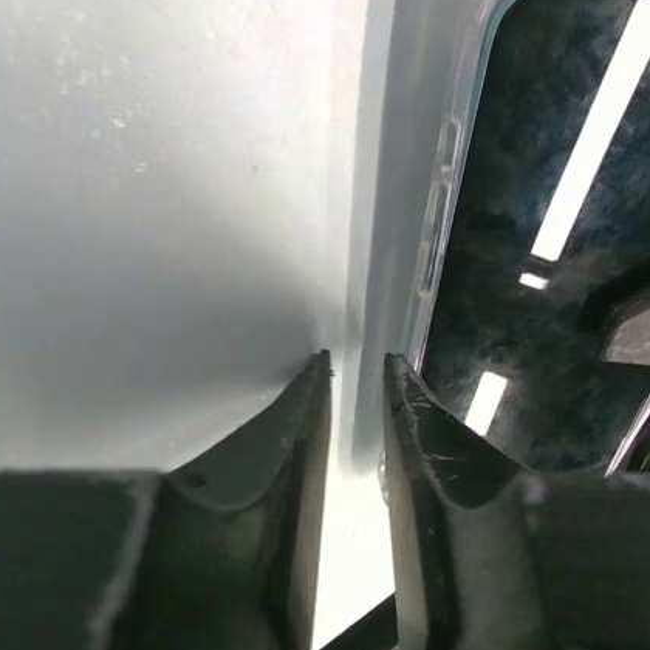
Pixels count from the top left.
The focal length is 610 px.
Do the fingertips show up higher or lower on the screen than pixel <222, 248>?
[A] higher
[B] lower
B
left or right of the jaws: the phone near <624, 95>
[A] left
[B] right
B
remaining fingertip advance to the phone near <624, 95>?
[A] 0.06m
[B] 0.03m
B
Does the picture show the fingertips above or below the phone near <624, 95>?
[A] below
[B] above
A
